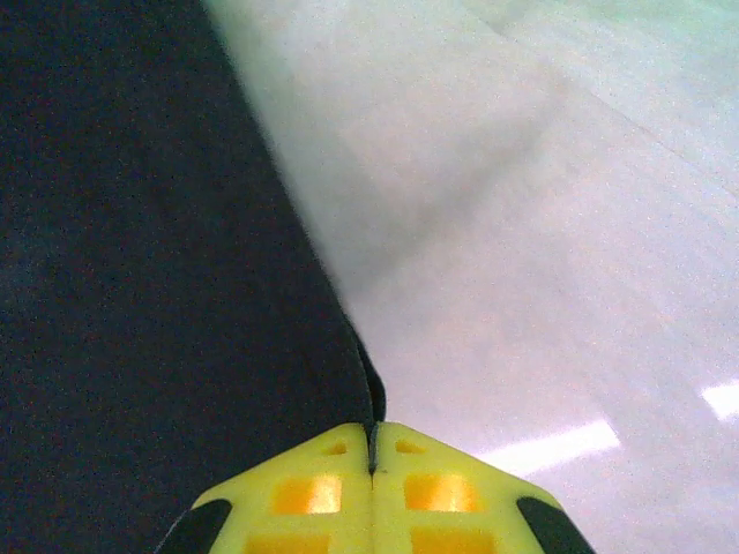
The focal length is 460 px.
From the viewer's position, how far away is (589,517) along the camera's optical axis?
0.473 ft

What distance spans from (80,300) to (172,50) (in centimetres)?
9.8

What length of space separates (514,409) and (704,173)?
8.3cm

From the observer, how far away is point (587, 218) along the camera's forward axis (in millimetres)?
123

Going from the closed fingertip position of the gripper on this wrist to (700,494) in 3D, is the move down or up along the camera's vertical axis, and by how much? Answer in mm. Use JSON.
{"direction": "down", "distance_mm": 29}

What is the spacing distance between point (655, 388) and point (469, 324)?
0.182 feet

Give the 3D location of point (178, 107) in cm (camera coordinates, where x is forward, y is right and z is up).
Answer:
(14.2, -5.9, 5.4)

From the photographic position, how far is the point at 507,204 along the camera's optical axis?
0.128 m

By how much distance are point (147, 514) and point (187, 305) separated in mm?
95

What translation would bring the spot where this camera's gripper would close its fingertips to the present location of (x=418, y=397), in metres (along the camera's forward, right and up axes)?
(0.055, 0.016, -0.004)

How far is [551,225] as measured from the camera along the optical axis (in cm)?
12.6

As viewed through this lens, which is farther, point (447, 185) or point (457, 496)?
point (447, 185)

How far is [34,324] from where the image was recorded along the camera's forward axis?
0.584 ft

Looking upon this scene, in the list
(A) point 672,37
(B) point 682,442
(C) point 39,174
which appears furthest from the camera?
(C) point 39,174

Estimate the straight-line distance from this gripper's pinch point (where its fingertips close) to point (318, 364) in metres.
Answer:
0.063

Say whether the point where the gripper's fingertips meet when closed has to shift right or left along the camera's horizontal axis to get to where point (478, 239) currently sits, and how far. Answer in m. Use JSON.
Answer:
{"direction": "right", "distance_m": 0.032}

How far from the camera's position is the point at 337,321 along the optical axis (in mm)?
149

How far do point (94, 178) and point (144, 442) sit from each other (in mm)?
103

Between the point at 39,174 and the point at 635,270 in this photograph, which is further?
the point at 39,174

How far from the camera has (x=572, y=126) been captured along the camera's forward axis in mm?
119

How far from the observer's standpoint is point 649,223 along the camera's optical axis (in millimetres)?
120

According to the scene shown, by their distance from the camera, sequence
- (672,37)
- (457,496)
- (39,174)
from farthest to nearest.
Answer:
(39,174) → (672,37) → (457,496)

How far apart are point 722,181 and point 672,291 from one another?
0.030 metres

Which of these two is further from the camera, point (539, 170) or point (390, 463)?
point (539, 170)

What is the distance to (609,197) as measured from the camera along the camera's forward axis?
12.1 centimetres

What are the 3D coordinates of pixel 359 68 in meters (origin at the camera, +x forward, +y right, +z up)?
(0.128, -0.001, 0.060)

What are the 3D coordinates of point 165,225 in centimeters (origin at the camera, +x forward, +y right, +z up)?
(15.4, -6.8, 1.8)
